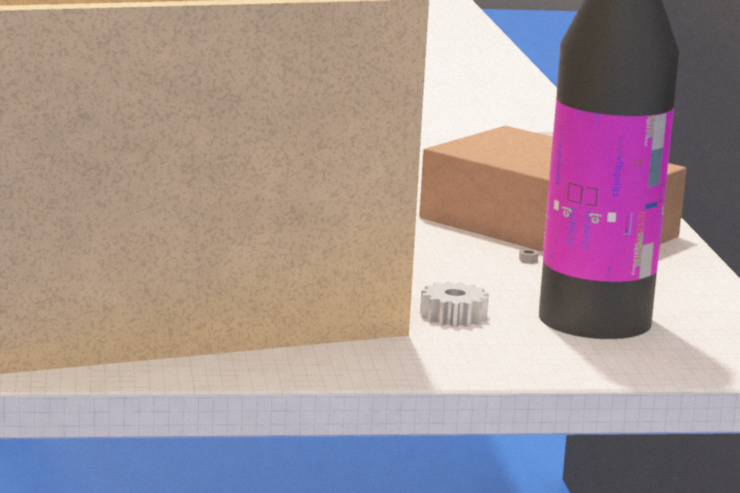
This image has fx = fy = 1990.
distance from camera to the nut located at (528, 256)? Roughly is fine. Around 1.4 m.
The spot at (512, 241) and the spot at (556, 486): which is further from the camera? The farther one is the spot at (556, 486).
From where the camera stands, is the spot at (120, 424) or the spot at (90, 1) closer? Closer: the spot at (120, 424)
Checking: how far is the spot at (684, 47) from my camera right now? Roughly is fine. Depth: 2.3 m.
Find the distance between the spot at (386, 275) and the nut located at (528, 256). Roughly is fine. Roughly 0.2 m in a straight line.
